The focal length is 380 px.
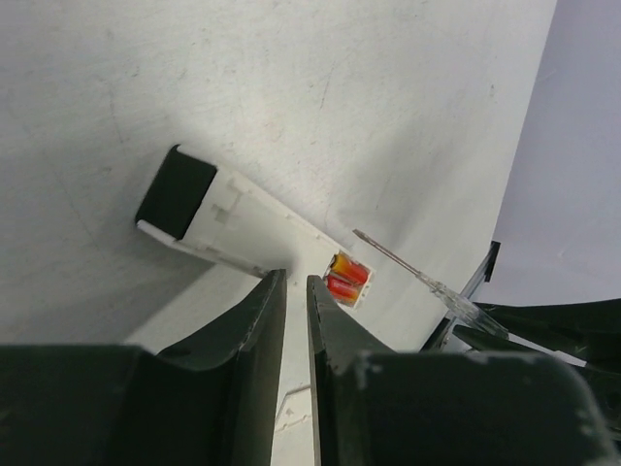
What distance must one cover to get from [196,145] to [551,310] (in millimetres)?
210

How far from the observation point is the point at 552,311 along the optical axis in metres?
0.215

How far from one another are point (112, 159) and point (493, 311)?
23.2 cm

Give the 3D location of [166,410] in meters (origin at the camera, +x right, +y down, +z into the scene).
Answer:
(-0.016, 0.020, 0.043)

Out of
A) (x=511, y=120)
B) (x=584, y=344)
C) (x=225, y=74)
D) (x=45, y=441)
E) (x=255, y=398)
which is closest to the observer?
(x=45, y=441)

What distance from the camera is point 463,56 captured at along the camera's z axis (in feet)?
0.920

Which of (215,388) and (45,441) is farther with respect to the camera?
(215,388)

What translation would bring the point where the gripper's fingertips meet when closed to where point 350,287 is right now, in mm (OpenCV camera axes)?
(28, 11, 62)

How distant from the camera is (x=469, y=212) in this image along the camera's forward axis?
1.493ft

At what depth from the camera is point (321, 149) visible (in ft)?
0.604

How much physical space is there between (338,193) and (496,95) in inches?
10.65

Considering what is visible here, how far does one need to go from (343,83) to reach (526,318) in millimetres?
172

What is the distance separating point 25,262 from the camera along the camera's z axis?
0.100 m

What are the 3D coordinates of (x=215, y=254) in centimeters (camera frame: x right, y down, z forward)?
(-3.0, 0.6, 12.2)

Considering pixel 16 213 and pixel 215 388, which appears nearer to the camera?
pixel 215 388

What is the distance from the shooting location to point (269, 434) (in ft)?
0.375

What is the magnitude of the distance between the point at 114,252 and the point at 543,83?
0.592 m

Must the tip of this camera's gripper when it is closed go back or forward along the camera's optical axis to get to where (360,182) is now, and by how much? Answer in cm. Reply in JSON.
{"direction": "forward", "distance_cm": 7.7}

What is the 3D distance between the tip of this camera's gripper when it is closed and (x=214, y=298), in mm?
38

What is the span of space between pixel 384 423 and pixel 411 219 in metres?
0.296

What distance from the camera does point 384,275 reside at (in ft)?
1.017

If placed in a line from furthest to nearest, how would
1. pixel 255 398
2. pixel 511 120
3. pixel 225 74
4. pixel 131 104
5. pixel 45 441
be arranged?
pixel 511 120, pixel 225 74, pixel 131 104, pixel 255 398, pixel 45 441

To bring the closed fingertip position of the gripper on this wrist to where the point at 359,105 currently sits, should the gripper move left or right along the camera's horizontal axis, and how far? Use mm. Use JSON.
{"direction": "right", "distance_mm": 31}

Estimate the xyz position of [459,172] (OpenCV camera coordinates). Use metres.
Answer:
(0.148, -0.064, 0.372)

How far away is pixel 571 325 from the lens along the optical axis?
0.660 ft

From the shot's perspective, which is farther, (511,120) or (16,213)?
(511,120)

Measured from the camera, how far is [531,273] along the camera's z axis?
671mm
